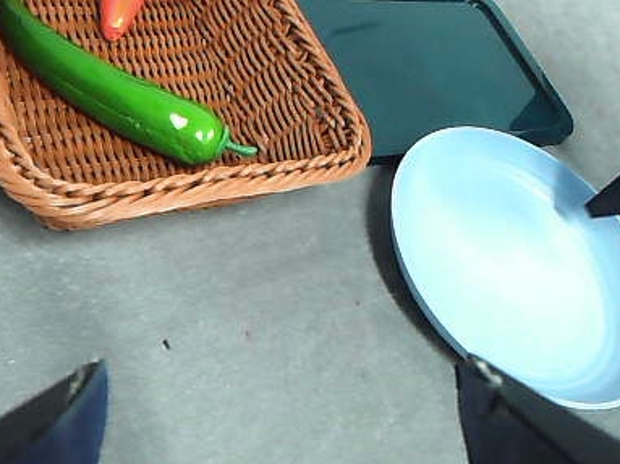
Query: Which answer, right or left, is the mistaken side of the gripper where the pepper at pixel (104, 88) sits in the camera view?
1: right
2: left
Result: 1
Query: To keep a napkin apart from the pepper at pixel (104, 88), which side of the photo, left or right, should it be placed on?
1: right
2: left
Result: 1
